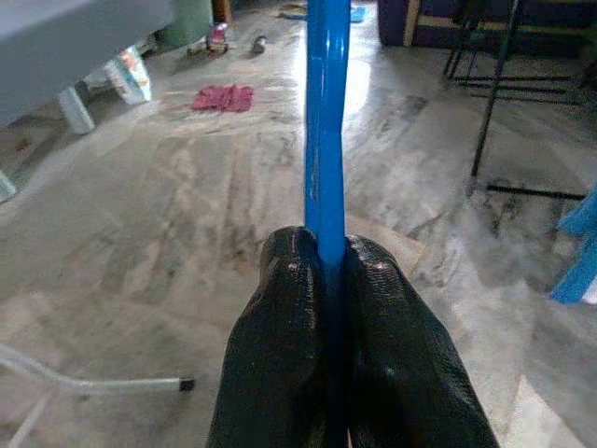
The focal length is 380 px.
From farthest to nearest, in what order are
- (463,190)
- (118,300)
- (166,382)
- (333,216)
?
(463,190) → (118,300) → (166,382) → (333,216)

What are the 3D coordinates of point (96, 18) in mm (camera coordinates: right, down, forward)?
(-167, -166, 306)

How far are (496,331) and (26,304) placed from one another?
3.617ft

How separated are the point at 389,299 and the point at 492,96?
117.2 centimetres

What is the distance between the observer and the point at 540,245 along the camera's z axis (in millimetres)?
1033

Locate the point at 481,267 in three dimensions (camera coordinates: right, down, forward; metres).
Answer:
(0.464, 0.116, 0.980)

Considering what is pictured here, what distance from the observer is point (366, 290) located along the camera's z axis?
0.068 metres

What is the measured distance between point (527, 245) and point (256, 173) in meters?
0.832

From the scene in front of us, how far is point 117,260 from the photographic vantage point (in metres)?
0.994

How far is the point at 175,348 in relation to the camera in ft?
2.711

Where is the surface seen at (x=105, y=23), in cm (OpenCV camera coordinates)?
(-16.4, -16.5, 31.4)

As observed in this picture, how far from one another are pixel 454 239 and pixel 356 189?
12.99 inches

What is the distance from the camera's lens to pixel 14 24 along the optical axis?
266 mm

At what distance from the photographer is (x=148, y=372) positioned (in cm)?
79.0

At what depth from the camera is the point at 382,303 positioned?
65 millimetres

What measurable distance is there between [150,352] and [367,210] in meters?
0.689

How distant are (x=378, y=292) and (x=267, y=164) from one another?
4.120 ft

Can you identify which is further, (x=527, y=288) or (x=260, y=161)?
(x=260, y=161)

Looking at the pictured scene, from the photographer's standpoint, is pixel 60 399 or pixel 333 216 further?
pixel 60 399

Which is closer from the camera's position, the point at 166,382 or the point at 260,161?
the point at 166,382

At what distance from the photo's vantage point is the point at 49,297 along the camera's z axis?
36.12 inches

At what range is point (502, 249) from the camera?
102.2cm

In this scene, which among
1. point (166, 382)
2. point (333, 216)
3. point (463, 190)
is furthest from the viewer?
point (463, 190)
